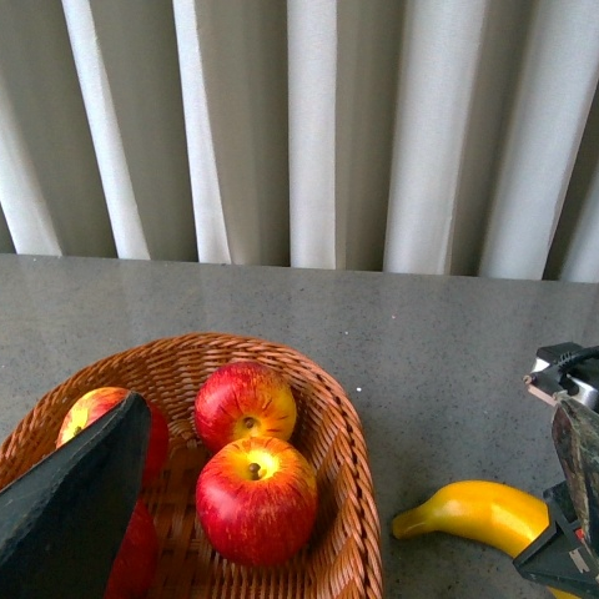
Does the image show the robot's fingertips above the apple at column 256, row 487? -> Yes.
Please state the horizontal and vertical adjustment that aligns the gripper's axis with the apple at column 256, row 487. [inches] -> The alignment correction needed for the apple at column 256, row 487 in the tool frame is 1.3 in left and 6.0 in down.
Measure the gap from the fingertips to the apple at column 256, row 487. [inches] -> The apple at column 256, row 487 is located 7.5 in from the end effector's fingertips.
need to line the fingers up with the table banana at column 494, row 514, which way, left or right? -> To center on the table banana at column 494, row 514, the arm must translate right.
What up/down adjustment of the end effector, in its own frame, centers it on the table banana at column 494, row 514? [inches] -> For the arm to point straight at the table banana at column 494, row 514, its up/down shift in gripper coordinates is 8.4 in down.
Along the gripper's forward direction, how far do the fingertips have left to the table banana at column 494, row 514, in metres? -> The gripper's remaining advance to be level with the table banana at column 494, row 514 is 0.136 m.
